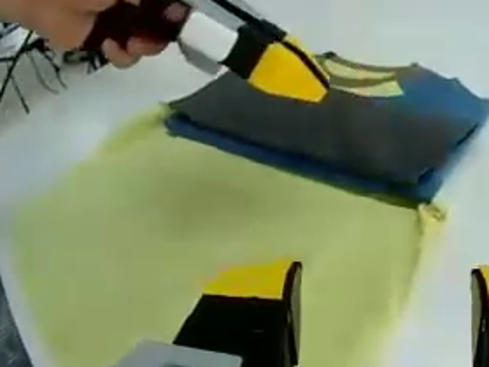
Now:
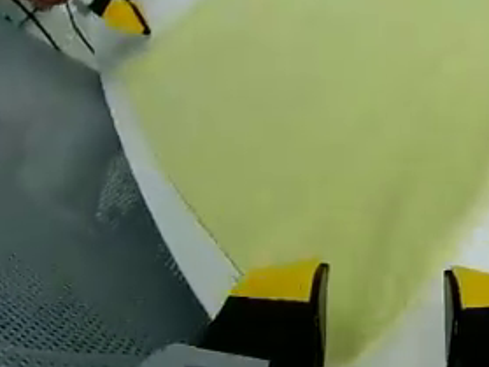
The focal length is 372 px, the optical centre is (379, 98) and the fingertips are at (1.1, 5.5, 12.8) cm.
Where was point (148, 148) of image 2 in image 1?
[33, 316]
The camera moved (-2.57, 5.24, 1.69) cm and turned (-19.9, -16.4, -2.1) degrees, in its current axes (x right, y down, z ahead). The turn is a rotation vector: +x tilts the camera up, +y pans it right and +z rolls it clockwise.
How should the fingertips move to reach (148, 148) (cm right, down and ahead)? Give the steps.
In image 1: (33, 316)
Lens distortion: too large to triangulate
Depth by eye ≈ 22.5 cm
Right of the camera ≈ -16.4 cm
Down from the camera ≈ 3.5 cm
From the fingertips = (right, down, depth) - fingertips = (-16.4, 3.5, 22.5) - (1.1, 5.5, 12.8) = (-17.5, -2.0, 9.7) cm
Between the fingers? no
